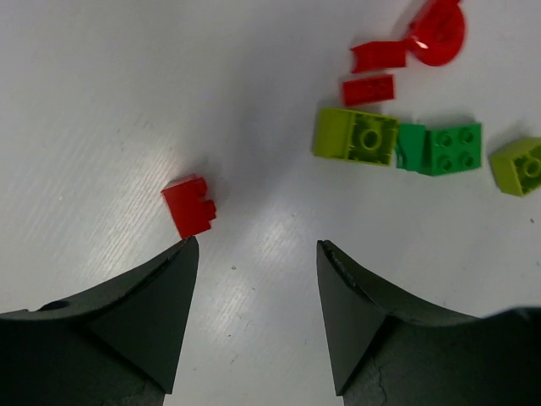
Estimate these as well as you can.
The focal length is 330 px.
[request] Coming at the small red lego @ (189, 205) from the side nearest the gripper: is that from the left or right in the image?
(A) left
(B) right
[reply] (B) right
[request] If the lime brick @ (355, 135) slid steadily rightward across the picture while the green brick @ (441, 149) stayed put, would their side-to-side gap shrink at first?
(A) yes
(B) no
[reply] (A) yes
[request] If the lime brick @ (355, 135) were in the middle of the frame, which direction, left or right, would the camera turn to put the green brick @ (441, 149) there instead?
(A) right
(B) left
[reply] (A) right
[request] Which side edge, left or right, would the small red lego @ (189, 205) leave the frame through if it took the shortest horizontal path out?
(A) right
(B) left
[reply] (B) left
